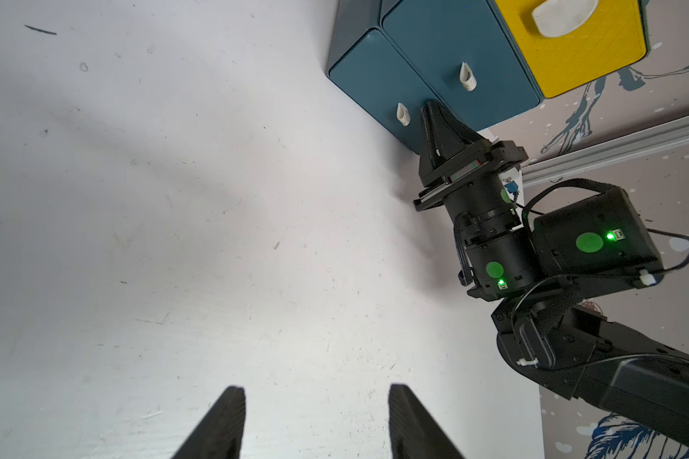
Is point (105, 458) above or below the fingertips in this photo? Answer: below
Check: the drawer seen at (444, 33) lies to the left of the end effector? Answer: no
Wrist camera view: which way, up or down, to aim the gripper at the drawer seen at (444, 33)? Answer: up
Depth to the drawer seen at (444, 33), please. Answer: roughly 24.2 centimetres
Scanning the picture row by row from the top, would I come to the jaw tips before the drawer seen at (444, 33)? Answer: no
